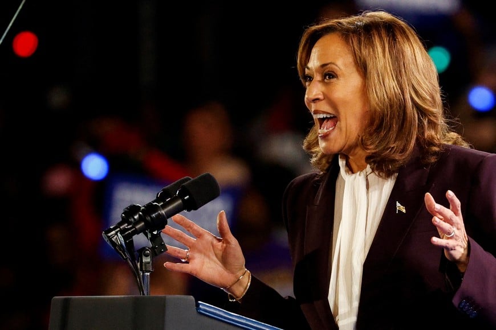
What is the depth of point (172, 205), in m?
7.786
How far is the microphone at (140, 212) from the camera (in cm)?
774.9
